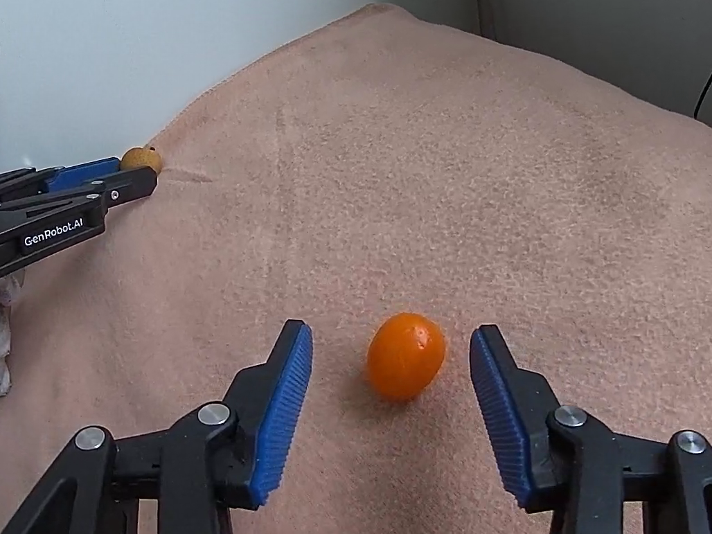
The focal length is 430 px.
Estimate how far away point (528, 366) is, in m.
0.13
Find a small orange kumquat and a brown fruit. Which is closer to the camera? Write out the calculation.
Small orange kumquat: at (406, 354), depth ≈ 12.8 cm
Brown fruit: at (143, 160), depth ≈ 24.5 cm
Comparison: 12.8 < 24.5
Answer: small orange kumquat
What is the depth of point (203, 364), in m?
0.16
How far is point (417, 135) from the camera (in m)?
0.22
